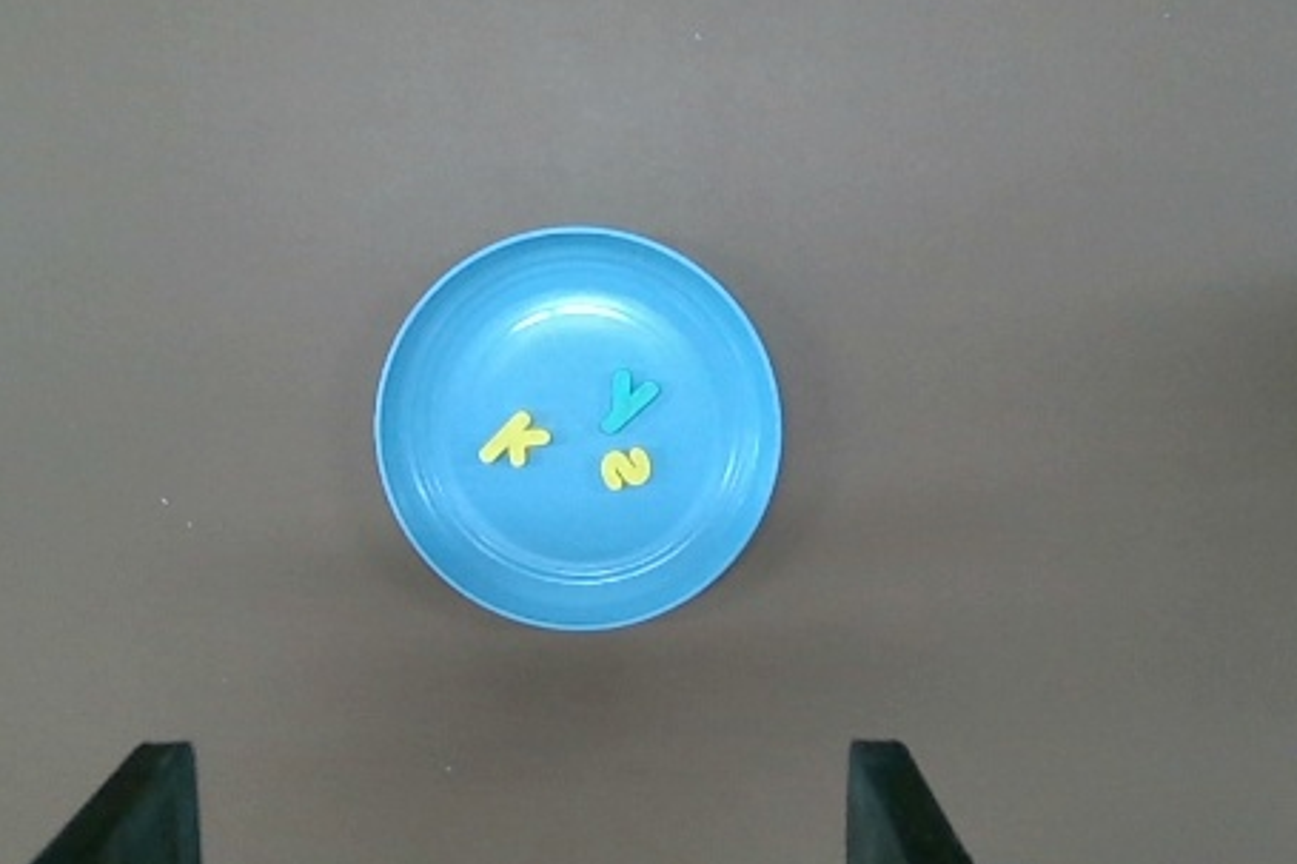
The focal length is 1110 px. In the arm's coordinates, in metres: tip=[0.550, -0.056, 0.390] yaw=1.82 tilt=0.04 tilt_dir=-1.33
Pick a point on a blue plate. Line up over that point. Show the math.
Blue plate: at (577, 392)
Where the gripper would land: (606, 405)
Error right in the image ≈ -0.015 m
Error up in the image ≈ 0.007 m
Image right, in the arm's axes = (cos(yaw), sin(yaw)) = (cos(1.82), sin(1.82)) = (-0.247, 0.969)
Image up, in the arm's axes = (-sin(yaw), cos(yaw)) = (-0.969, -0.247)
Move = error right × image right + error up × image up = -0.015 × (-0.247, 0.969) + 0.007 × (-0.969, -0.247) = (-0.003, -0.016) m
Target = tip + move = (0.550, -0.056) + (-0.003, -0.016) = (0.547, -0.072) m
Length of the move = √((-0.003)² + (-0.016)²) = 0.016 m
Lined up to begin with (within 0.02 m)? 0.016 < 0.02, so yes
